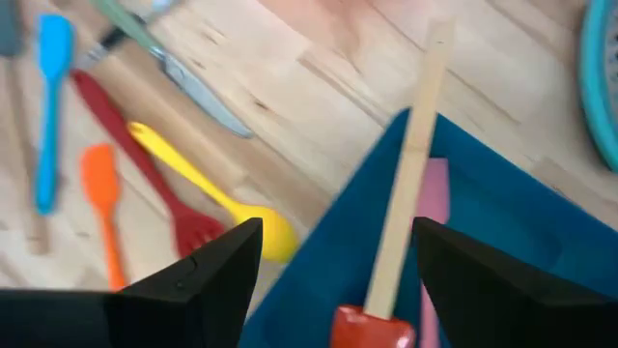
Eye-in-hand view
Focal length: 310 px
Query: The pink utensil at <436, 197> to the right of fingertips?
Result: yes
Query: Which lateral side of the wooden handle at <410, 165>, as seen in the photo, are the fingertips on?
Result: left
